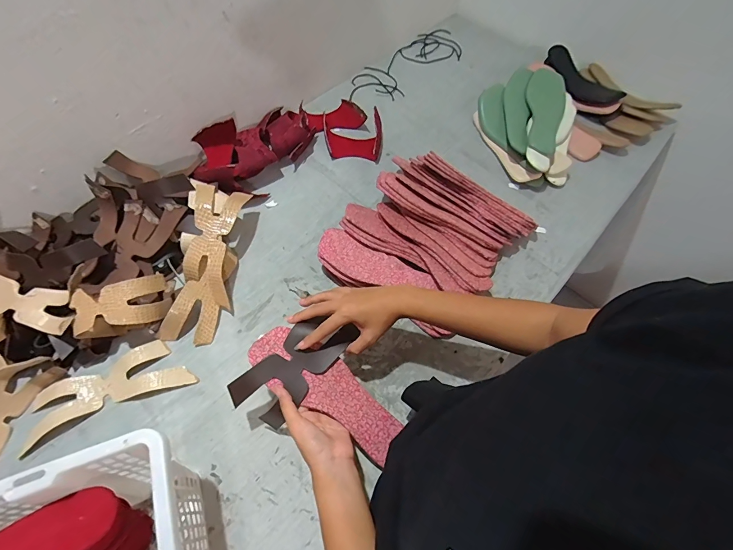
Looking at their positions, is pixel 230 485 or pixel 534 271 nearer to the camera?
pixel 230 485

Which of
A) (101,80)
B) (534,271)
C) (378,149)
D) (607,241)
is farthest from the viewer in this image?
(607,241)

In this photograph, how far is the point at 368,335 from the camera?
1.538 feet

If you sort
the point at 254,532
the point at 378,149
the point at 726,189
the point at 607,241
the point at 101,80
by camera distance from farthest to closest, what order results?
the point at 607,241, the point at 726,189, the point at 378,149, the point at 101,80, the point at 254,532

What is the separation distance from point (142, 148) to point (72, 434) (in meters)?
0.458

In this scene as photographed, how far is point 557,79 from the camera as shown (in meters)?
0.792

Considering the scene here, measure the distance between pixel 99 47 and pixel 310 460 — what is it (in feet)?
2.000

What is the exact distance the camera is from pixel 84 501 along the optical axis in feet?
1.161

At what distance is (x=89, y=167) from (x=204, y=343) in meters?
0.341

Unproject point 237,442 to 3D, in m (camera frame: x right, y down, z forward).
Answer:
(-0.179, 0.232, 0.499)

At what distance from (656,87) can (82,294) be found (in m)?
1.190

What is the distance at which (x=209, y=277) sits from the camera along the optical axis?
1.867ft

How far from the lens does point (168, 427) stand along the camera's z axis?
1.652ft

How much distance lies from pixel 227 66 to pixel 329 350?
54.3cm

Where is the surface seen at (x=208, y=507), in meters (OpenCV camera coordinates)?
(-0.200, 0.294, 0.455)

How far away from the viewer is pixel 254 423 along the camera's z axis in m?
0.512

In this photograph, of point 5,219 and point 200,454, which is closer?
point 200,454

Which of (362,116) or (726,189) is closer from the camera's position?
(362,116)

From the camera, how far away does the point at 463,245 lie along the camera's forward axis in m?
0.624

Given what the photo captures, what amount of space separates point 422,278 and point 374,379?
179 mm

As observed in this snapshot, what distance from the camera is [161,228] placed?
0.574m

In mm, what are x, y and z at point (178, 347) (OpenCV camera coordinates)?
(-292, 112, 559)

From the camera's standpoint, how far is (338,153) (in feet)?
2.527
